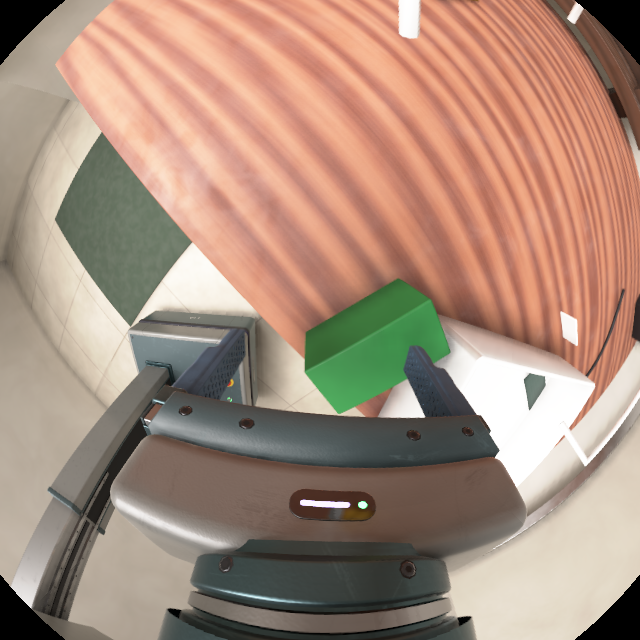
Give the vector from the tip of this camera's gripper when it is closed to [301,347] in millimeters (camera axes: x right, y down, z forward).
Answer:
(-26, 11, 119)

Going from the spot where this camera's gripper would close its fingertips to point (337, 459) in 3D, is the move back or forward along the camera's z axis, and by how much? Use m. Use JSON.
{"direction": "back", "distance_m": 0.105}

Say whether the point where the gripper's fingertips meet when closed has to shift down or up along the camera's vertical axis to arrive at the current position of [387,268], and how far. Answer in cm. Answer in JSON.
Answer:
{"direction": "up", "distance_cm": 7.5}

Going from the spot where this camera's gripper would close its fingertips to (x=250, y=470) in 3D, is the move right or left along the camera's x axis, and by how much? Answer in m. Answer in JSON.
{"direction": "left", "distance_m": 0.021}

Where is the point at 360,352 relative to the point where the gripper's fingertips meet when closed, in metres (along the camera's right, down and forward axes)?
(0.028, 0.005, 0.033)

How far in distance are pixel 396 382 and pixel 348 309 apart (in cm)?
9.2

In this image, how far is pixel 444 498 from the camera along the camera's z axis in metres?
0.04

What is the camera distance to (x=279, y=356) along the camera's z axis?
1127mm

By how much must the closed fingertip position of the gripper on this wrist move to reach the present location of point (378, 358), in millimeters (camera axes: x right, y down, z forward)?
(44, 11, 36)

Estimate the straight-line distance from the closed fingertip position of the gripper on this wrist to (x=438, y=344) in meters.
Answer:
0.10

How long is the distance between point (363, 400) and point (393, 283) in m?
0.12

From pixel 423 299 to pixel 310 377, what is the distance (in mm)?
113

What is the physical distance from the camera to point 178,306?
1.01 metres

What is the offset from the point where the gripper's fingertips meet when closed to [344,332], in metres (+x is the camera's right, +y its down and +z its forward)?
(0.017, -0.010, 0.056)

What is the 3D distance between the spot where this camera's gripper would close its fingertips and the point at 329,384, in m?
0.06

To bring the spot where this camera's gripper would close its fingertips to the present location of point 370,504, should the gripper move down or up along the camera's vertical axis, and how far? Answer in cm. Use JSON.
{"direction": "down", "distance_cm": 2.0}

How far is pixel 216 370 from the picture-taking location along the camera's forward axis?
11.4cm

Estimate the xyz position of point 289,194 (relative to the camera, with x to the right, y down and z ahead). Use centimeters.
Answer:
(-3.0, -12.3, 21.9)

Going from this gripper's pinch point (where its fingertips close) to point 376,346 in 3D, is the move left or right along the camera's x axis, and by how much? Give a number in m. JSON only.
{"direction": "right", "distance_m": 0.041}

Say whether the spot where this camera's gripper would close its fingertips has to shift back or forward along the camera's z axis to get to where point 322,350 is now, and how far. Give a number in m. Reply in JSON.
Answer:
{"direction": "forward", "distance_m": 0.051}
